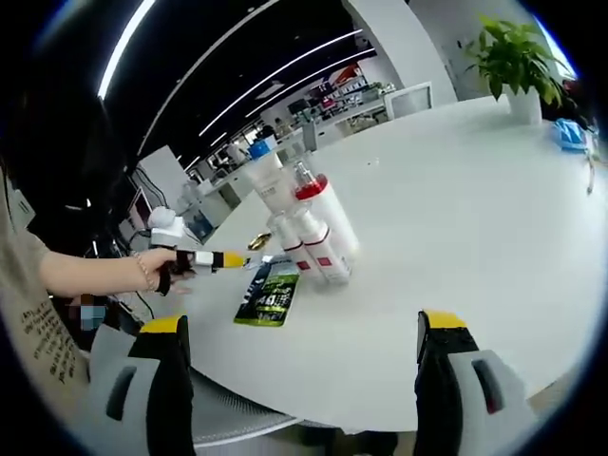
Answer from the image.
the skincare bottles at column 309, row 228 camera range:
22 centimetres
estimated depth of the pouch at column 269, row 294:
31 centimetres
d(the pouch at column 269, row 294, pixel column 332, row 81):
570 centimetres
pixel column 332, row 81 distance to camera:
425 centimetres
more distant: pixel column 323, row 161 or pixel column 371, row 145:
pixel column 323, row 161
